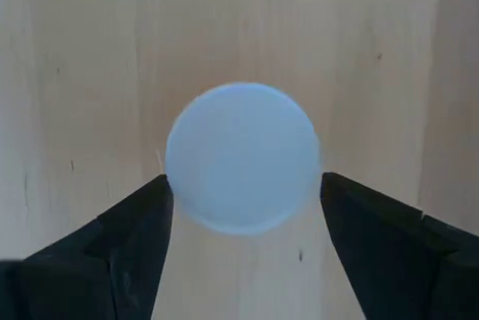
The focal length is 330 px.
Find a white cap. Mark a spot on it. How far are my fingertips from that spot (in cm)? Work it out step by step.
Where the fingertips would meet: pixel (246, 191), depth ≈ 10.9 cm
White cap: pixel (243, 164), depth ≈ 9.3 cm
Ahead = object depth − fingertip depth = 9.3 − 10.9 = -1.6 cm
Right of the fingertips ≈ -0.2 cm
Down from the fingertips ≈ -1.0 cm
Total distance = √(ahead² + right² + down²) = √((-1.6)² + (-0.2)² + (-1.0)²) = 1.9 cm
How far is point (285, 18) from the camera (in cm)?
15.1
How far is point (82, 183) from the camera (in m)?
0.160
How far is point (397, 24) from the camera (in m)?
0.152
